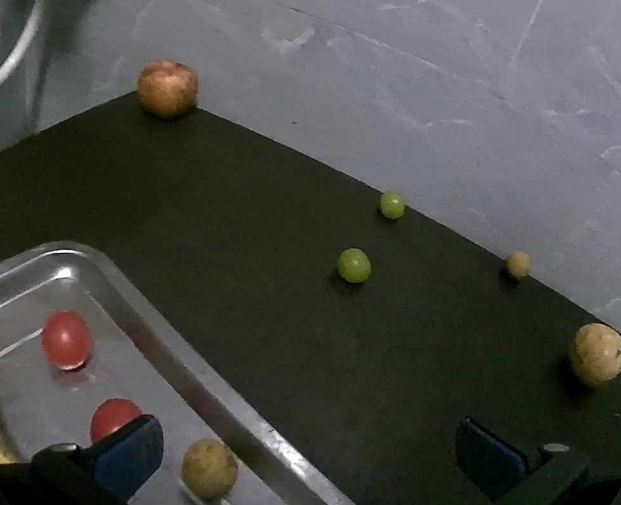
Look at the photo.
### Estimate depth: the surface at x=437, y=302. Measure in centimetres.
37.0 centimeters.

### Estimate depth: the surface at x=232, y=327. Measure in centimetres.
29.6 centimeters.

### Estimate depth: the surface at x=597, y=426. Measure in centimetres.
31.7 centimeters.

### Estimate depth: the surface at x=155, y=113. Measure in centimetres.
46.0 centimeters.

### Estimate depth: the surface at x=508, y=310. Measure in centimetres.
39.1 centimeters.

